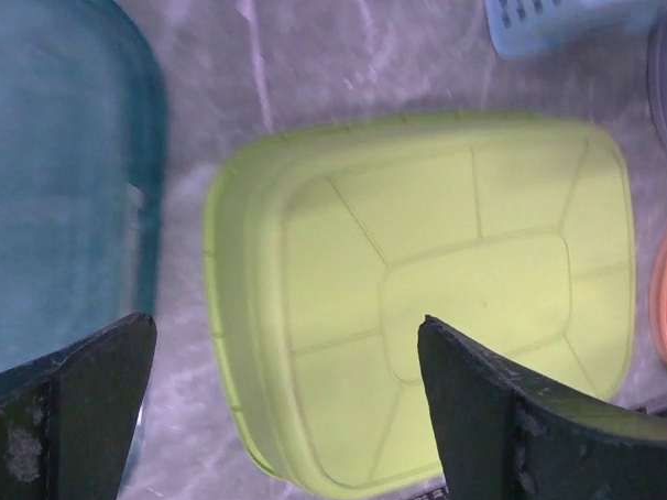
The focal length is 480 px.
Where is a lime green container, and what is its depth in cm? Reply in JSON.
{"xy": [451, 215], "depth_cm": 31.6}
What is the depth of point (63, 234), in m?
0.308
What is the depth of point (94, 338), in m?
0.118
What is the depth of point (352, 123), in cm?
37.0
